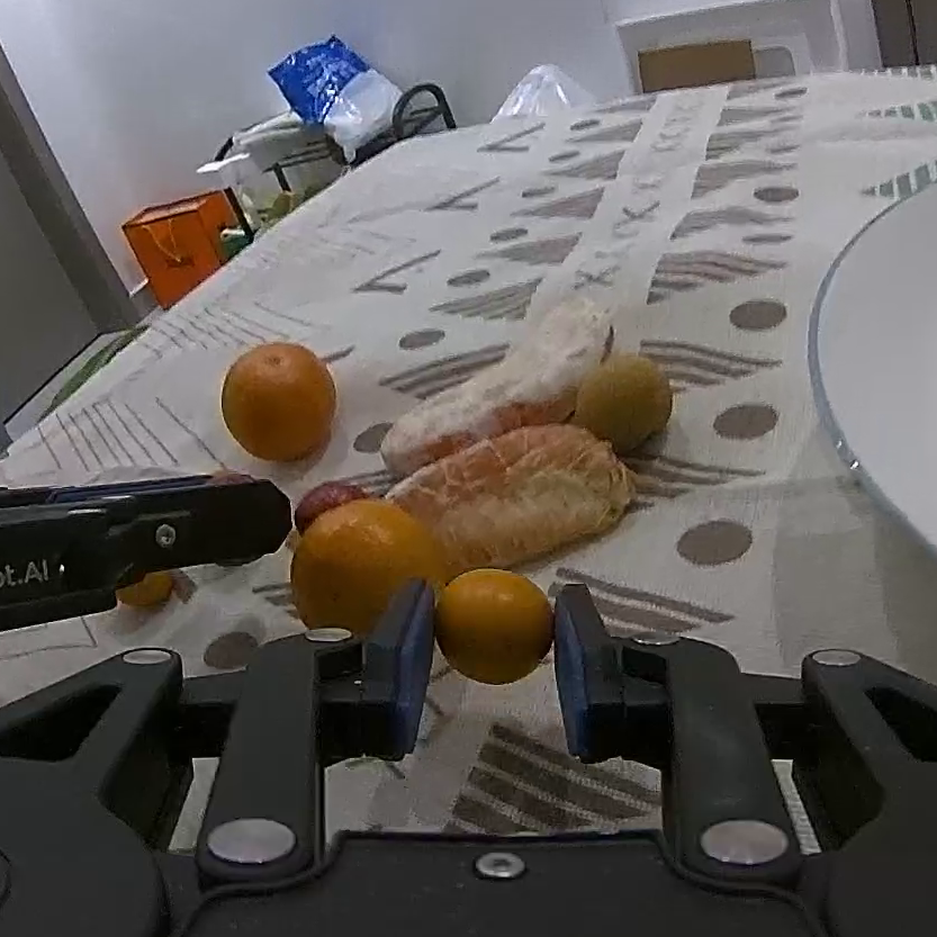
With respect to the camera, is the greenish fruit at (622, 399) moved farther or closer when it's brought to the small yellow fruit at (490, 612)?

closer

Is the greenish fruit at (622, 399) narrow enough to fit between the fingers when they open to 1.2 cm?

no

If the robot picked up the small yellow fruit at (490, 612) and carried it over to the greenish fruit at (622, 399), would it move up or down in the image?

up

